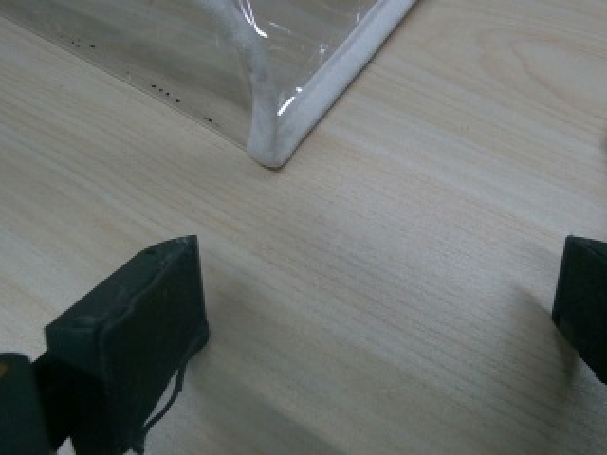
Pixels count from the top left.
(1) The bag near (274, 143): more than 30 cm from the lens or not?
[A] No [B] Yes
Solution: A
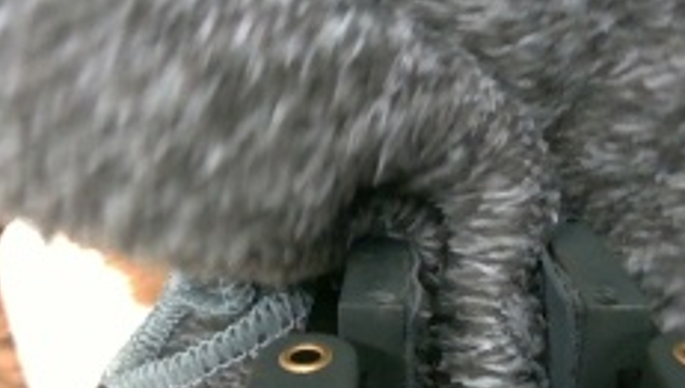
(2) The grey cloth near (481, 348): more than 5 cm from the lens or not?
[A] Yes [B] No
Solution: A
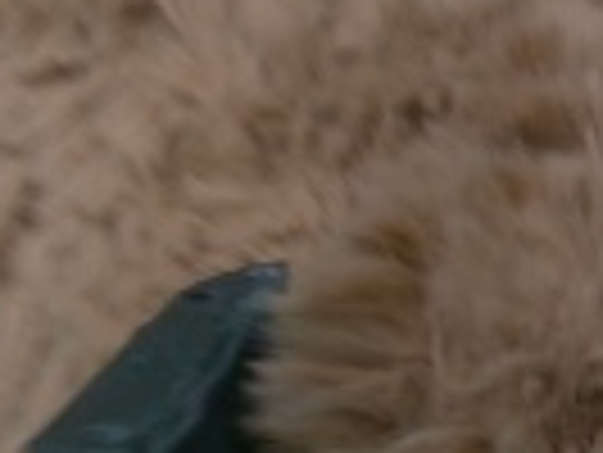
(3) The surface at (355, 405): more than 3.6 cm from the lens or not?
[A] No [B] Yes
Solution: B
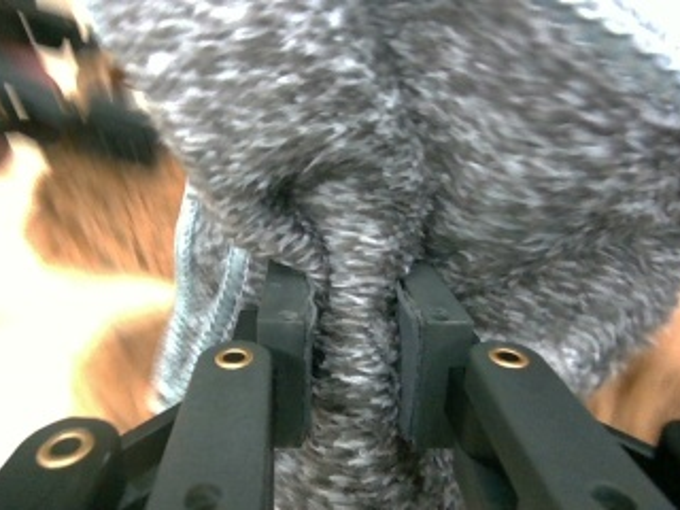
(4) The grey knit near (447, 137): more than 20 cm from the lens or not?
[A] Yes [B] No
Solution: B
